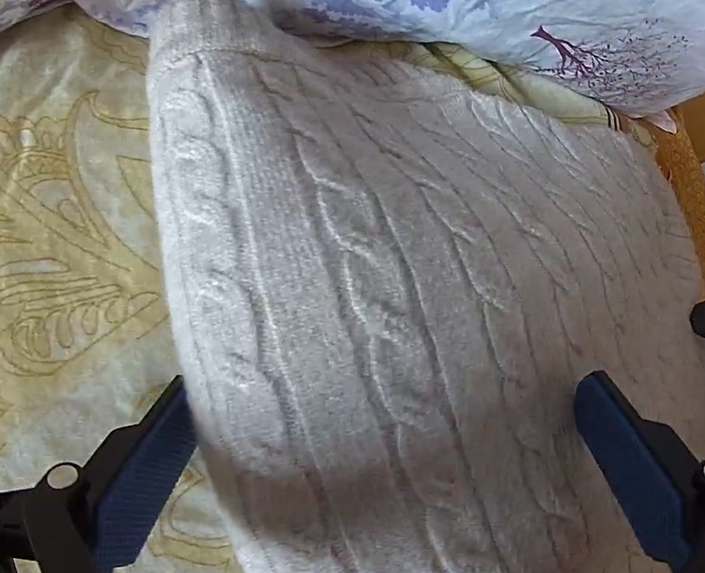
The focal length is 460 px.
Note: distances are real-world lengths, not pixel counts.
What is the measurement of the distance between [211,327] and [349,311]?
2.8 cm

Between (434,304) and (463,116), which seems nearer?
(434,304)

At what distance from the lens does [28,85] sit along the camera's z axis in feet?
0.353

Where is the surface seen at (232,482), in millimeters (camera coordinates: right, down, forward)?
(-24, 39, 82)

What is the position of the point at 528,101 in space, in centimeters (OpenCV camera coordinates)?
(9.6, -10.2, 22.3)

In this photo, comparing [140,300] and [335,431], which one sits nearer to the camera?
[335,431]

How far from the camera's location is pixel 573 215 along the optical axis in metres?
0.146

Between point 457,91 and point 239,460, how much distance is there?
0.157 metres

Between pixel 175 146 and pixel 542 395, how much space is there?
0.354 ft

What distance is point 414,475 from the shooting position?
85mm

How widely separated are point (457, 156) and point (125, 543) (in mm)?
136

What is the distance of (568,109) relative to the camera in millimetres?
240

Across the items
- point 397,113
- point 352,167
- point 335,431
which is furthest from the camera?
point 397,113

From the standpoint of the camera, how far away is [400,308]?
0.094 m

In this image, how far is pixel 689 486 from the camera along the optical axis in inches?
2.34

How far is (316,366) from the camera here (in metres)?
0.086

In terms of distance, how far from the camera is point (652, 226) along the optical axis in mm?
180

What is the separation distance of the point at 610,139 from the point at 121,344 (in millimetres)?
232

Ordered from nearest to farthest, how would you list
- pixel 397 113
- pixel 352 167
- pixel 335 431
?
1. pixel 335 431
2. pixel 352 167
3. pixel 397 113

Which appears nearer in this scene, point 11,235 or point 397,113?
point 11,235

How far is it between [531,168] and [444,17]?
0.069m

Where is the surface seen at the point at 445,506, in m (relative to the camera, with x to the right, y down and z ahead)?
(0.018, 0.046, 0.085)

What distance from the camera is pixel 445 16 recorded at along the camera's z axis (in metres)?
0.152
